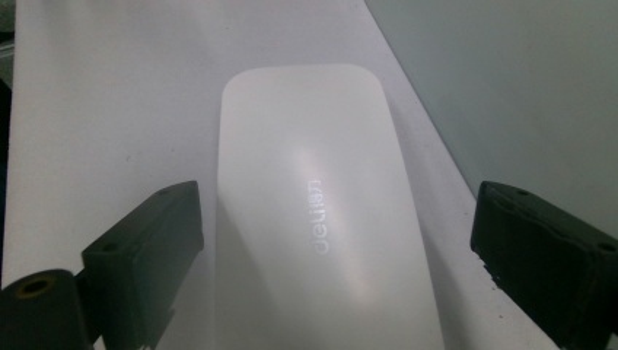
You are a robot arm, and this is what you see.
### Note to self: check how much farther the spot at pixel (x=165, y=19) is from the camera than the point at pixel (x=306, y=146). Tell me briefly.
Roughly 1.9 inches farther from the camera.

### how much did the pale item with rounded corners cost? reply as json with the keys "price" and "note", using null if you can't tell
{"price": null, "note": "can't tell the price from the photo"}

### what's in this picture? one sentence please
a pale, rounded-corner rectangular object with "deli" printed on it lies on a light surface, with a dark gripper finger on either side of the view.

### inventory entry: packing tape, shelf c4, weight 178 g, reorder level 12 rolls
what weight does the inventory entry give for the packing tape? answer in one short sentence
the weight listed is 178 g.

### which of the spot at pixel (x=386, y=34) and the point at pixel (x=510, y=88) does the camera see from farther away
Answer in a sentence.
The more distant is the spot at pixel (x=386, y=34).

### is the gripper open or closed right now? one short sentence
the gripper is open.

